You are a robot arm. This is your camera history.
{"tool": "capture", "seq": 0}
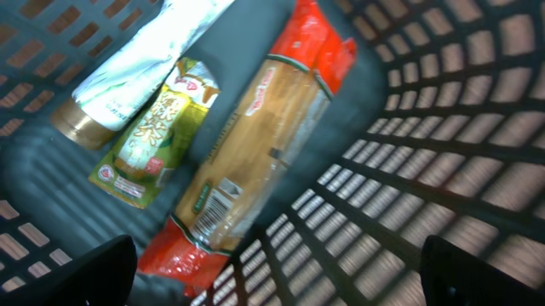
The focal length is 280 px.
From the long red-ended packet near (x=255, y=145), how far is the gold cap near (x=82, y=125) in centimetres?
14.4
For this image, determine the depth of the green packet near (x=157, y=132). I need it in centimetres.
23.2
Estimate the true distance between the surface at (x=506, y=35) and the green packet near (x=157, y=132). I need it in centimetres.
25.3
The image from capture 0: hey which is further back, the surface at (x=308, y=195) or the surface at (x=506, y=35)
surface at (x=308, y=195)
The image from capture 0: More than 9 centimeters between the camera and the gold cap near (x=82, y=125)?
yep
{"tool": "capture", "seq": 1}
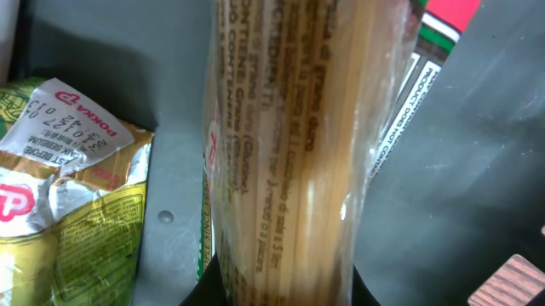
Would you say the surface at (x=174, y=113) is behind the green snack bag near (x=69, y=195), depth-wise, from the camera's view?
yep
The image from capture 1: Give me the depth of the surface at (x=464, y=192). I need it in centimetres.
11.0
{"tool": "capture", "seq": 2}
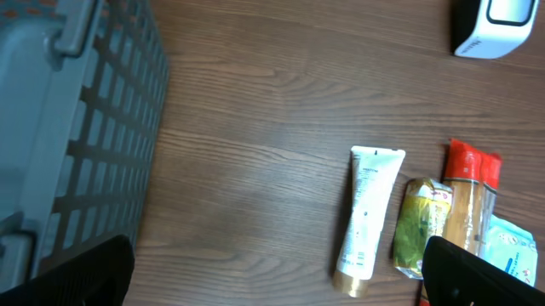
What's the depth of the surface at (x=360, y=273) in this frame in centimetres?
36.4
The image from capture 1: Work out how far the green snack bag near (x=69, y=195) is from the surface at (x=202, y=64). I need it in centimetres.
5.9
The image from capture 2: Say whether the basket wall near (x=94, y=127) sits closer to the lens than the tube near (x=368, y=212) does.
yep
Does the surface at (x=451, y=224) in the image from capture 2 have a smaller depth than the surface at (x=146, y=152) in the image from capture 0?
nope
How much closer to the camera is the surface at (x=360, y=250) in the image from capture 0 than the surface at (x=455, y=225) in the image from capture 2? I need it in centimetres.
22.4
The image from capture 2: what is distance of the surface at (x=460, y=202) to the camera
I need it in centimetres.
39.6
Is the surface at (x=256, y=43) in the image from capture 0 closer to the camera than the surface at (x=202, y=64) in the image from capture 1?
nope
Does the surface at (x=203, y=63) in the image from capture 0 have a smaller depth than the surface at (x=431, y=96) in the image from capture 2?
yep
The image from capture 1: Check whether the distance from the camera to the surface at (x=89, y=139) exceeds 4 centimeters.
yep
